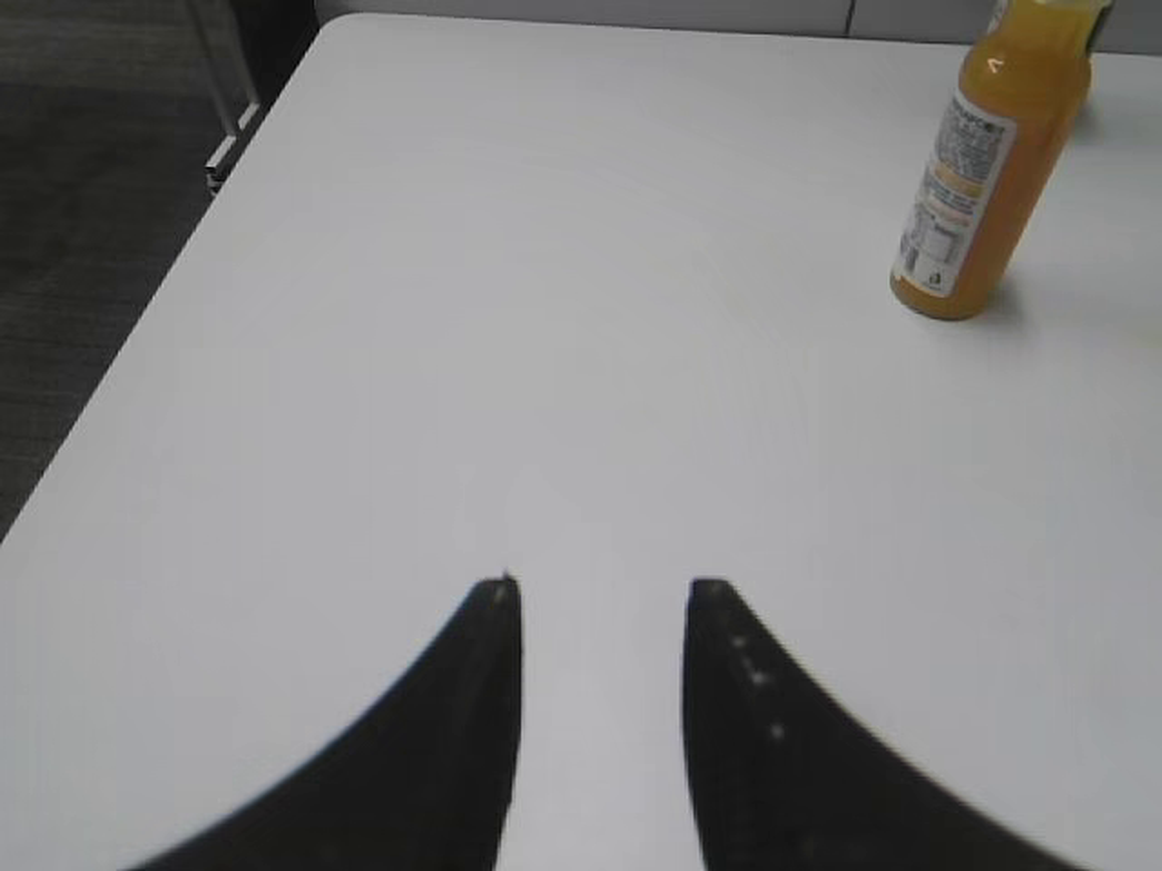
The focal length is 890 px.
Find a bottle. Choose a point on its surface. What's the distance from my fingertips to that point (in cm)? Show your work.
Where the fingertips would meet: at (602, 651), depth ≈ 12.0 cm
Bottle: at (1023, 86), depth ≈ 37.5 cm
Forward = object depth − fingertip depth = 37.5 − 12.0 = 25.5 cm
Right of the fingertips ≈ 18.0 cm
Down from the fingertips ≈ -16.8 cm
Total distance = √(forward² + right² + down²) = √(25.5² + 18.0² + (-16.8)²) = 35.4 cm
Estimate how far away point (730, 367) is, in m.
0.460
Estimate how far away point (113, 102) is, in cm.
178.9
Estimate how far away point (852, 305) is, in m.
0.485
